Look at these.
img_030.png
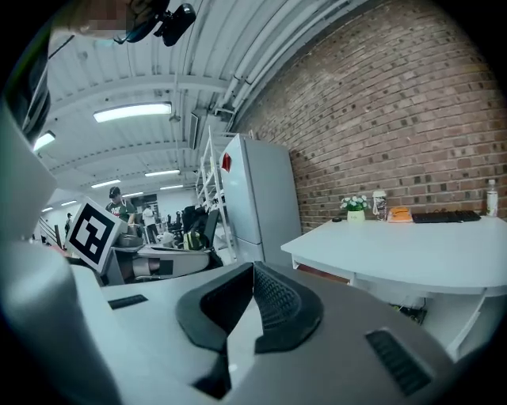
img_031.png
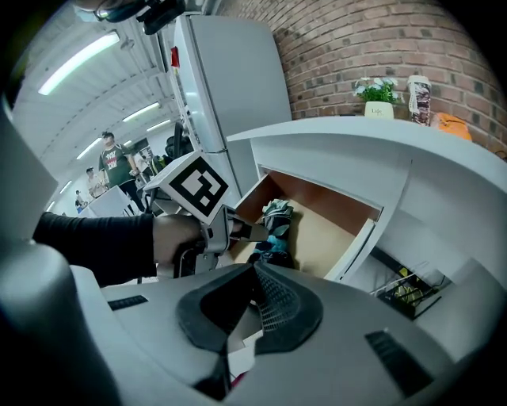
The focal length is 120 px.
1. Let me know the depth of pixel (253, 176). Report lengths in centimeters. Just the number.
70
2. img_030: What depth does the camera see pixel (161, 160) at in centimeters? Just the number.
318
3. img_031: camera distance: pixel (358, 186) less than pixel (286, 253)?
yes
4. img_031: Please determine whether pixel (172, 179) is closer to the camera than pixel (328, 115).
yes
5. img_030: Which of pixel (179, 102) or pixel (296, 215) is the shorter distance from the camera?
pixel (296, 215)
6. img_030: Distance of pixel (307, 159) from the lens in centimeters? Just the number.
99
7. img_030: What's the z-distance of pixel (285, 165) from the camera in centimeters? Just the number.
105
